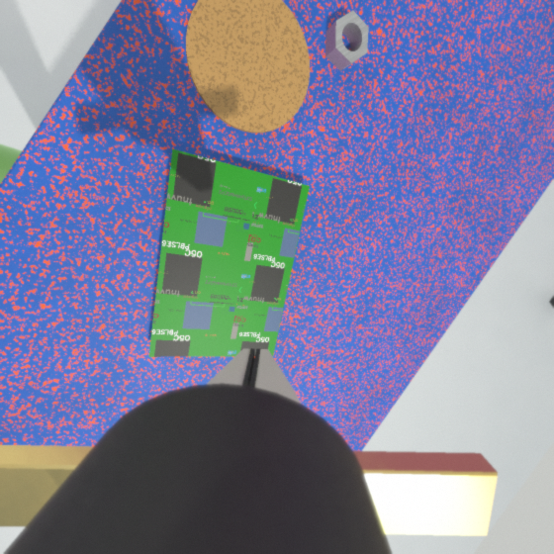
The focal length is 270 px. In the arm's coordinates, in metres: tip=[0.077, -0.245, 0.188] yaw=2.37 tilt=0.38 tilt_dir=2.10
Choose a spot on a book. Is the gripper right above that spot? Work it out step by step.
Book: pixel (224, 258)
Going straight down, the gripper lands at: (214, 278)
Gap right in the picture: about 0.009 m
Gap up in the picture: about 0.018 m
Picture right, in the arm's axes = (cos(yaw), sin(yaw)) = (cos(2.37), sin(2.37)) = (-0.717, 0.697)
Picture up, in the arm's axes = (-sin(yaw), cos(yaw)) = (-0.697, -0.717)
Move = gap right * picture right + gap up * picture up = 0.009 * (-0.717, 0.697) + 0.018 * (-0.697, -0.717) = (-0.019, -0.007) m
New position = tip + move = (0.077, -0.245) + (-0.019, -0.007) = (0.058, -0.252) m
Distance to move = sqrt((-0.019)^2 + (-0.007)^2) = 0.02025 m
Lined up (within 0.02 m)? 0.02025 >= 0.02, so no
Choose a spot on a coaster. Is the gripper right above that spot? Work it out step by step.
Coaster: pixel (248, 61)
Going straight down, the gripper lands at: (214, 278)
Gap right in the picture: about 0.038 m
Gap up in the picture: about 0.176 m
Picture right, in the arm's axes = (cos(yaw), sin(yaw)) = (cos(2.37), sin(2.37)) = (-0.717, 0.697)
Picture up, in the arm's axes = (-sin(yaw), cos(yaw)) = (-0.697, -0.717)
Move = gap right * picture right + gap up * picture up = 0.038 * (-0.717, 0.697) + 0.176 * (-0.697, -0.717) = (-0.150, -0.100) m
New position = tip + move = (0.077, -0.245) + (-0.150, -0.100) = (-0.073, -0.345) m
Distance to move = sqrt((-0.150)^2 + (-0.100)^2) = 0.180 m
Lined up (within 0.02 m)? 0.180 >= 0.02, so no
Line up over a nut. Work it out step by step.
Nut: pixel (354, 37)
Going straight down, the gripper lands at: (214, 278)
Gap right in the picture: about 0.134 m
Gap up in the picture: about 0.208 m
Picture right, in the arm's axes = (cos(yaw), sin(yaw)) = (cos(2.37), sin(2.37)) = (-0.717, 0.697)
Picture up, in the arm's axes = (-sin(yaw), cos(yaw)) = (-0.697, -0.717)
Move = gap right * picture right + gap up * picture up = 0.134 * (-0.717, 0.697) + 0.208 * (-0.697, -0.717) = (-0.241, -0.056) m
New position = tip + move = (0.077, -0.245) + (-0.241, -0.056) = (-0.164, -0.301) m
Distance to move = sqrt((-0.241)^2 + (-0.056)^2) = 0.247 m
Lined up to begin with (within 0.02 m)? 0.247 >= 0.02, so no
